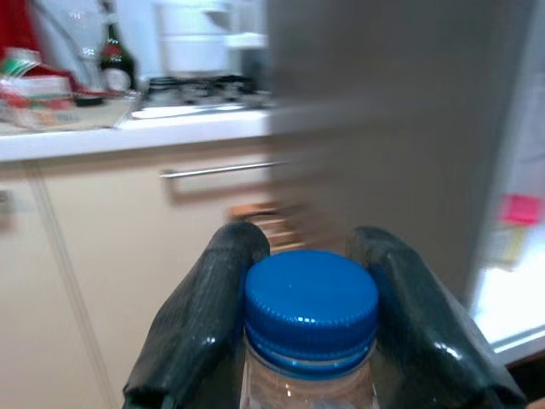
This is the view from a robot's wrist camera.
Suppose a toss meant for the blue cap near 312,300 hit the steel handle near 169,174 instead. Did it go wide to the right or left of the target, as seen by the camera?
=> Left
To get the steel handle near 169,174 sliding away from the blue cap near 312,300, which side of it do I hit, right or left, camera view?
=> Right
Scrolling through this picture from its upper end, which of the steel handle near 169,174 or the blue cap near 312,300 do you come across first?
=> The steel handle
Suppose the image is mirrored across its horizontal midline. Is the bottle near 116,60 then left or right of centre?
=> Left
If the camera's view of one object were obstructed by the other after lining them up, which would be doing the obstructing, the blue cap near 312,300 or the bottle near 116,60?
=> The blue cap
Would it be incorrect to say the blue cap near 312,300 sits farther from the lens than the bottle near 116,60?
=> Yes
